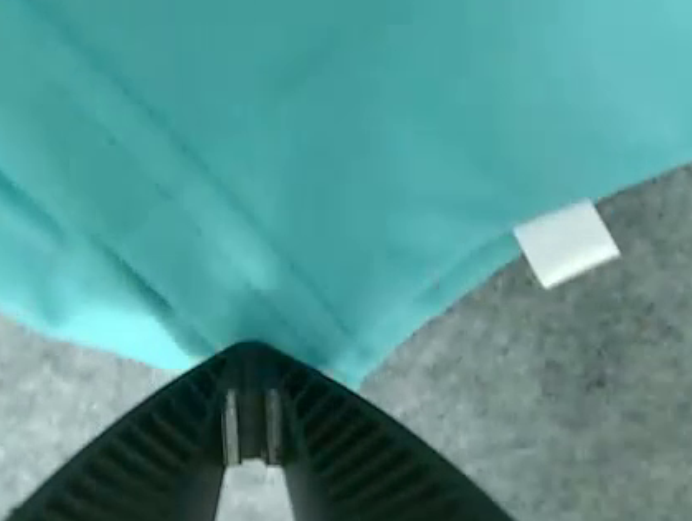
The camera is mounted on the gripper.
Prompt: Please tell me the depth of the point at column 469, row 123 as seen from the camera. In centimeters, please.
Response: It's 13.0 centimetres away.

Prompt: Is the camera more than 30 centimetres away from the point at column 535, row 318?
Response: No.

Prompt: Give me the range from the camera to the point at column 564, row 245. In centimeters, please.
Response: About 13.6 centimetres.

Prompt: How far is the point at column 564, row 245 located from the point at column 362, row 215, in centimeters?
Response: They're about 3.6 centimetres apart.

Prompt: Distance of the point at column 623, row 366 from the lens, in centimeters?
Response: That's 16.9 centimetres.

